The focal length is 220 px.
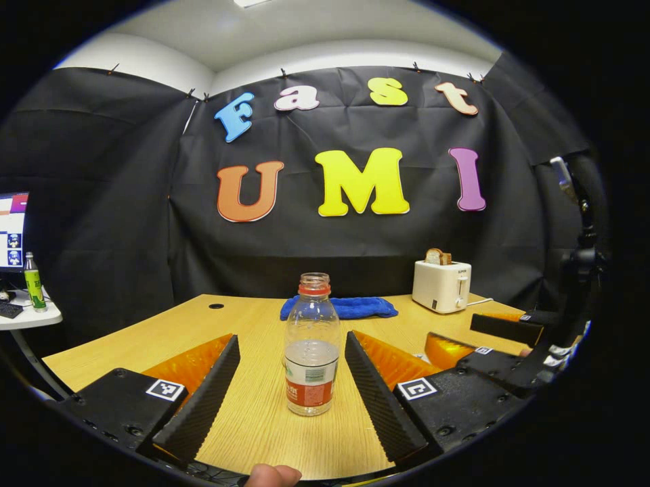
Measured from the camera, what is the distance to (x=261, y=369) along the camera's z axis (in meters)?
0.293

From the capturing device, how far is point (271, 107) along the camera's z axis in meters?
0.826

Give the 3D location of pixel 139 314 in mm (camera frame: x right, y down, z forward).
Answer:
(-728, 324, 578)

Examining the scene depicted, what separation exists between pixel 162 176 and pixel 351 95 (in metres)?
0.964

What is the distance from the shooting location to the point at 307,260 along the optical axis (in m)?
0.753

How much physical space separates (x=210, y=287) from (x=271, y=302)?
298 millimetres

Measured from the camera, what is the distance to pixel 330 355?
0.565 ft

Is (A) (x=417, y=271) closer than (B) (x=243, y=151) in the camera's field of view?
Yes

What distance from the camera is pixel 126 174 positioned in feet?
1.798

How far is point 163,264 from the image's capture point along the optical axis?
0.729m

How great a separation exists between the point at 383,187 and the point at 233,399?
799 mm

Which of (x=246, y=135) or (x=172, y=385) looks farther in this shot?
(x=246, y=135)

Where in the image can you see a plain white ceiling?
[298, 27]

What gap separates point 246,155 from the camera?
811mm

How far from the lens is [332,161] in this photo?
30.15 inches

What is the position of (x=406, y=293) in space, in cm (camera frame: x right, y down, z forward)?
(30.9, 20.6, 75.0)

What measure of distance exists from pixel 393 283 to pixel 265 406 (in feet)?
2.105
